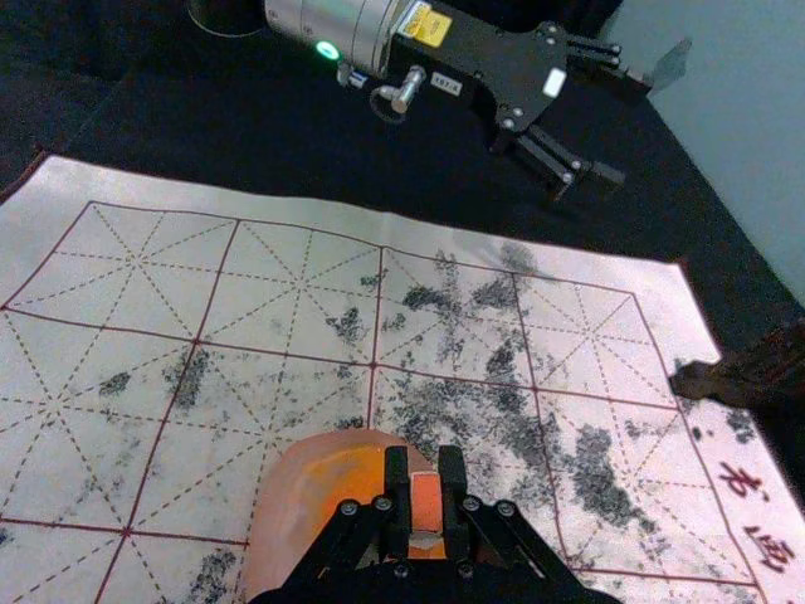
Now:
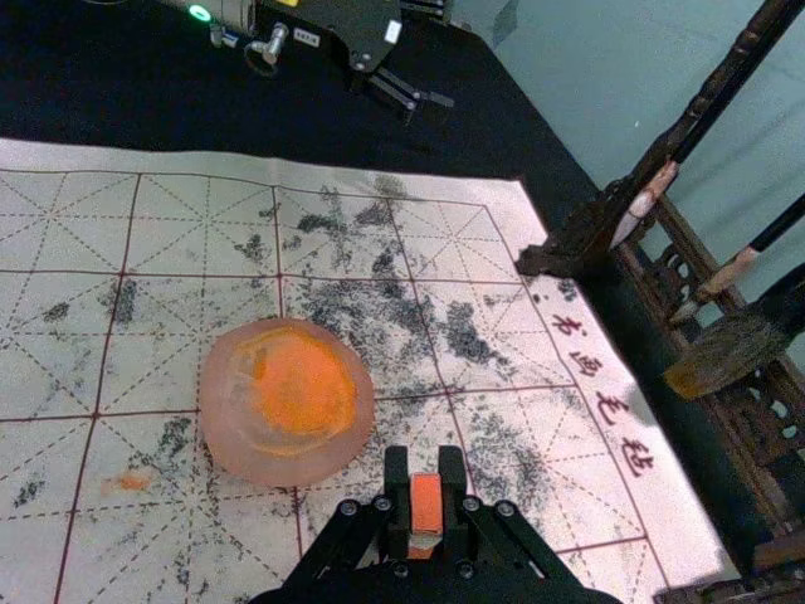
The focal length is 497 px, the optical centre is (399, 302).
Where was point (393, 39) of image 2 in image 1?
[553, 92]
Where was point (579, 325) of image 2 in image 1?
[757, 483]
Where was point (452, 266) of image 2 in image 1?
[587, 373]
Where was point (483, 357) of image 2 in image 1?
[621, 516]
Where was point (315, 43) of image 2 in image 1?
[455, 91]
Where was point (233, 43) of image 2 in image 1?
[360, 83]
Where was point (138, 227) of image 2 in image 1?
[225, 284]
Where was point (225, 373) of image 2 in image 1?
[287, 501]
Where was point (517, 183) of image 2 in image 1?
[676, 267]
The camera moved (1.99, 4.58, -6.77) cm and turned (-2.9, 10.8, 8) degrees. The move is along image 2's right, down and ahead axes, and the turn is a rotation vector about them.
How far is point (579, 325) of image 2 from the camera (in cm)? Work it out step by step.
In image 1: (757, 483)
Lens distortion: small
With the camera's turn undone = (757, 483) rotated by (2.9, -10.8, -8) degrees = (644, 398)
Shift in y = 398 - 325 = 73 px
Pixels from centre = 398 - 302 = 96 px
Depth = (focal length * move down - pixels from centre * move ahead) / shift = (497 * 4.58 - 96 * (-6.77)) / 73 = (2276.26 - (-649.92)) / 73 = 2926.18 / 73 = 40.1 cm
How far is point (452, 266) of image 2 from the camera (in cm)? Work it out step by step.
In image 1: (587, 373)
Lens distortion: small
With the camera's turn undone = (587, 373) rotated by (2.9, -10.8, -8) degrees = (491, 326)
Shift in y = 326 - 266 = 60 px
Pixels from centre = 326 - 302 = 24 px
Depth = (focal length * move down - pixels from centre * move ahead) / shift = (497 * 4.58 - 24 * (-6.77)) / 60 = (2276.26 - (-162.48)) / 60 = 2438.74 / 60 = 40.6 cm
